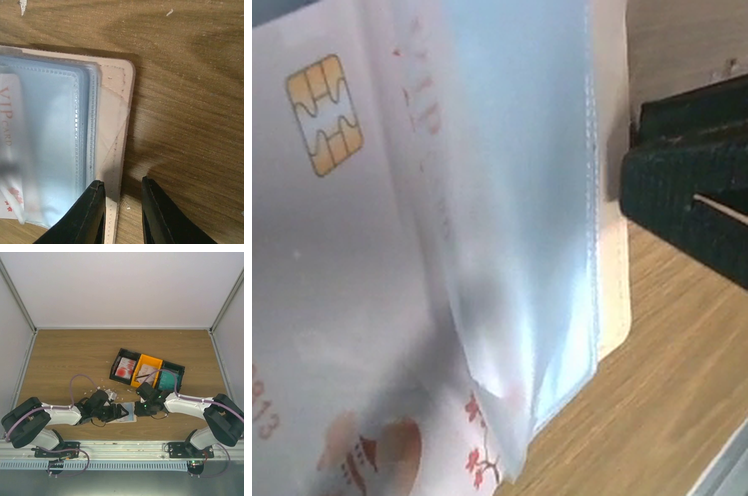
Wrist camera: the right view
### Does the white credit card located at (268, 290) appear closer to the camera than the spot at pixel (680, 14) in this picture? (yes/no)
yes

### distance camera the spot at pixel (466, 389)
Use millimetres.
That's 106 millimetres.

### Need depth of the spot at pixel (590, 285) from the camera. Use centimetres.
It's roughly 13.7 centimetres from the lens.

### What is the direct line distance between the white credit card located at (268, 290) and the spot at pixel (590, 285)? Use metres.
About 0.080 metres.

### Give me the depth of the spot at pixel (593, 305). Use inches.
Maybe 5.6 inches.

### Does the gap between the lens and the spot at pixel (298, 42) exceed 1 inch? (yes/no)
yes

